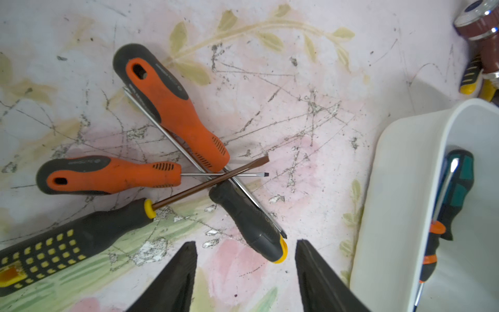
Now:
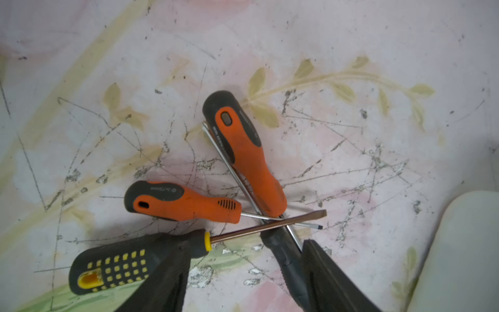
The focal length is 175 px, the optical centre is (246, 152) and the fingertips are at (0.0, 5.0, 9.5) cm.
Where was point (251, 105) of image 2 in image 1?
[176, 63]
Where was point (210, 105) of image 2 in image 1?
[118, 60]
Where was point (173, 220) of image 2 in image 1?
[104, 193]
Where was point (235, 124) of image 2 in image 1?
[150, 77]
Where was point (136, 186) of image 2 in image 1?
[49, 164]
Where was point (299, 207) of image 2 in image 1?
[245, 160]
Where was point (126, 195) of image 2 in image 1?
[38, 176]
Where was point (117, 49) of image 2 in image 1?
out of view
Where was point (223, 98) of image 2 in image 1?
[132, 50]
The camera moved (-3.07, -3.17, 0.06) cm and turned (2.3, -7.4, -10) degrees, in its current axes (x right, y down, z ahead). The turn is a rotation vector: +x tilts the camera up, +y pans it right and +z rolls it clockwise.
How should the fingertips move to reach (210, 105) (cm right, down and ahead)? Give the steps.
In image 1: (118, 60)
Lens distortion: small
Without the rotation = (118, 60) rotated by (-2.3, 7.4, 10) degrees = (167, 58)
Shift in y = 58 − 105 = -47 px
Pixels from centre = 58 − 152 = -94 px
Depth = (focal length × move down − pixels from centre × move ahead) / shift = (175 × (-3.17) − (-94) × 0.06) / (-47) = (-554.75 − (-5.64)) / (-47) = -549.11 / (-47) = 11.7 cm
Right of the camera ≈ -2.4 cm
Down from the camera ≈ -2.9 cm
From the fingertips = (right, down, depth) − fingertips = (-2.4, -2.9, 11.7) − (0.0, 5.0, 9.5) = (-2.4, -7.9, 2.2) cm
Between the fingers? no
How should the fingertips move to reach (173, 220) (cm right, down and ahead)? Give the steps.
In image 1: (104, 193)
Lens distortion: small
Without the rotation = (104, 193) rotated by (-2.3, 7.4, 10) degrees = (132, 175)
Shift in y = 175 − 220 = -45 px
Pixels from centre = 175 − 152 = 23 px
Depth = (focal length × move down − pixels from centre × move ahead) / shift = (175 × (-3.17) − 23 × 0.06) / (-45) = (-554.75 − 1.38) / (-45) = -556.13 / (-45) = 12.4 cm
Right of the camera ≈ -5.2 cm
Down from the camera ≈ 4.5 cm
From the fingertips = (right, down, depth) − fingertips = (-5.2, 4.5, 12.4) − (0.0, 5.0, 9.5) = (-5.2, -0.5, 2.9) cm
Between the fingers? no
